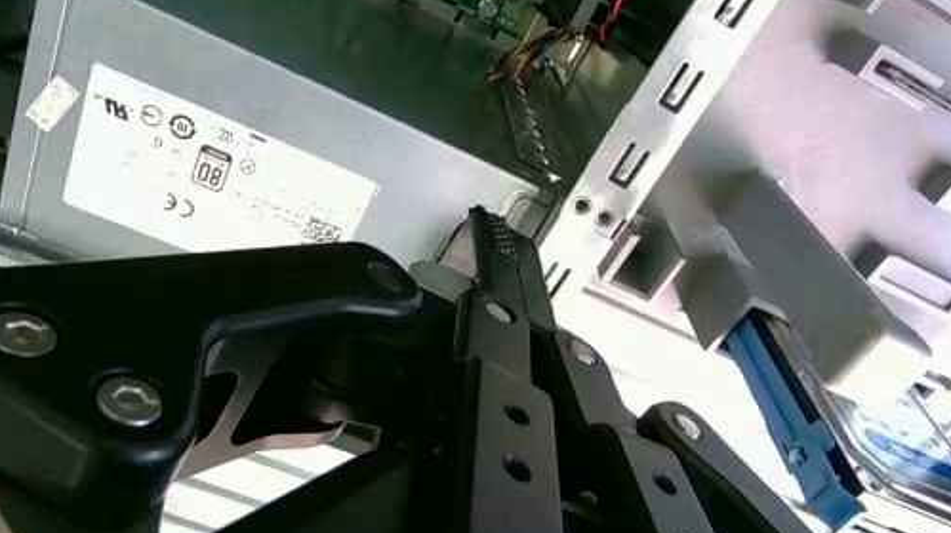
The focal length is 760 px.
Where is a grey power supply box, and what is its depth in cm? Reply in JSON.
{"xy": [223, 94], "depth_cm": 19.2}
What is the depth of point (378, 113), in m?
0.195
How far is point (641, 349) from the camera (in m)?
0.428
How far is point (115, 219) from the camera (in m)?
0.211
